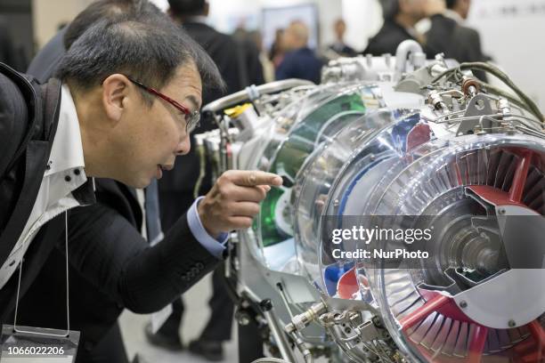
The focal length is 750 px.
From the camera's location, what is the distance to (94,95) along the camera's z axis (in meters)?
1.19

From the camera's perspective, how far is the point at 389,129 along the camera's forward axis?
1036mm

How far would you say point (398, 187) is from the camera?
955 mm

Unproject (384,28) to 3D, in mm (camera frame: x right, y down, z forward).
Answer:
(384, -525, 2570)

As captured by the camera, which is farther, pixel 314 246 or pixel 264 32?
pixel 264 32

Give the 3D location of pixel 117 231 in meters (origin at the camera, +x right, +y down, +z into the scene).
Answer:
(-0.31, 0.10, 1.51)

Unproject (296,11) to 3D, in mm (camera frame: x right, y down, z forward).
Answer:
(246, -1775, 7781)

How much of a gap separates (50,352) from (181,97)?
0.46m

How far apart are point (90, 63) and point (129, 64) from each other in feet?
0.21

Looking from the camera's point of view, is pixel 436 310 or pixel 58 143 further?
pixel 58 143

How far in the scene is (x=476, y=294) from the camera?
919mm

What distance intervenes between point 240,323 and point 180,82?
0.50 meters

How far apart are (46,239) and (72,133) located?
0.86 feet

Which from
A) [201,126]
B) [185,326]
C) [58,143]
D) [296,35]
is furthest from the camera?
[296,35]

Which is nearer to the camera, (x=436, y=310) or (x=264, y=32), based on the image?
(x=436, y=310)

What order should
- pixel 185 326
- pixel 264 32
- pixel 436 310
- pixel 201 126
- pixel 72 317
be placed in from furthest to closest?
pixel 264 32 > pixel 185 326 > pixel 201 126 > pixel 72 317 > pixel 436 310

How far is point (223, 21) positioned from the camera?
859 cm

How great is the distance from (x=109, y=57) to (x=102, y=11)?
0.57 meters

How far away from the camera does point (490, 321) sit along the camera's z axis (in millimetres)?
932

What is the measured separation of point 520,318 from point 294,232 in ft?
1.46

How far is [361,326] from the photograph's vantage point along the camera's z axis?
3.11 ft

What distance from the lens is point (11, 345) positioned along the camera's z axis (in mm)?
1205

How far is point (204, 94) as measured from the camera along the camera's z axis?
1708mm
